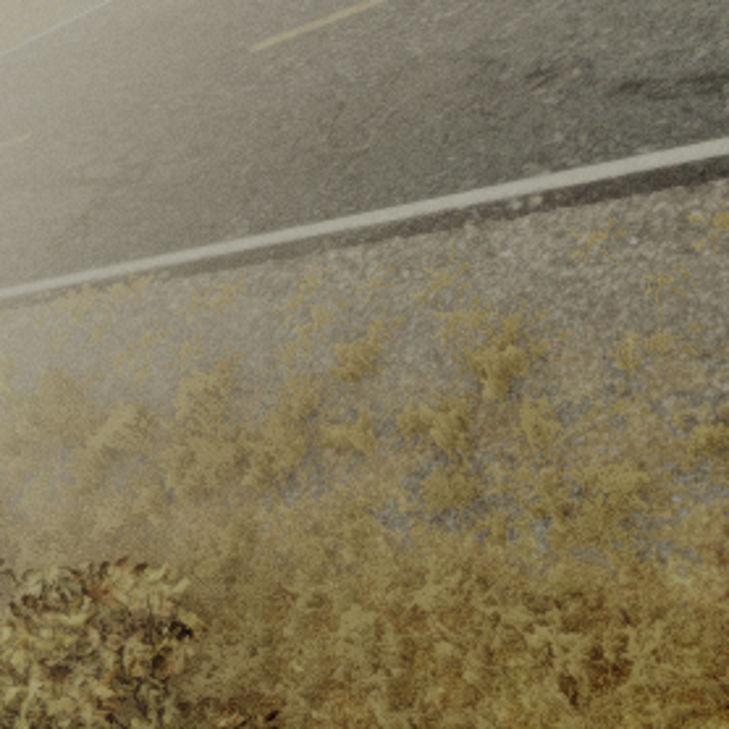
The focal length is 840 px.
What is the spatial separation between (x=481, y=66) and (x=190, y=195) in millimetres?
4066

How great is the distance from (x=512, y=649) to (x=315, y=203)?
5.79 metres

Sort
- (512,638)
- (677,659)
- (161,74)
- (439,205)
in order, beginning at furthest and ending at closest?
(161,74), (439,205), (512,638), (677,659)

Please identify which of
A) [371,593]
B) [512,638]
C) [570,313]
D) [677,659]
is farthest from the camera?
[570,313]

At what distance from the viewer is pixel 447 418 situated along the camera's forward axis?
7322mm

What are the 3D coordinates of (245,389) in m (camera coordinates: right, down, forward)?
(-1.35, 0.32, 9.21)

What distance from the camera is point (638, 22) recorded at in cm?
911

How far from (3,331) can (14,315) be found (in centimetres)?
29

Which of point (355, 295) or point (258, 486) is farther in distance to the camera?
point (355, 295)

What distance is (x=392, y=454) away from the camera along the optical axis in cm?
776

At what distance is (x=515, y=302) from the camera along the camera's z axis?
8.13m

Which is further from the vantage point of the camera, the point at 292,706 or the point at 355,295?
the point at 355,295

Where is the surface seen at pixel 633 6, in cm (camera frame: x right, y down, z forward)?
(253, -337, 926)

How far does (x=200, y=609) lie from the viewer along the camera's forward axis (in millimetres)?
7292

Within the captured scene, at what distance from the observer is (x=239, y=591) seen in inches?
285

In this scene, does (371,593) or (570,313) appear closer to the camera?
(371,593)

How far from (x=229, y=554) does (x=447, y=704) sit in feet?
9.17

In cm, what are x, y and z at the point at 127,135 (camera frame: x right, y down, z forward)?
(-378, -348, 1347)

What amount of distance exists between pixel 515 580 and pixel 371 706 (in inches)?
59.6

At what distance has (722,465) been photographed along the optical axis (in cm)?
634

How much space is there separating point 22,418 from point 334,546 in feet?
17.6

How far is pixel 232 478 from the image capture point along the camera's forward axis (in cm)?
846

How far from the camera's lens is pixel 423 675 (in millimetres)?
6465
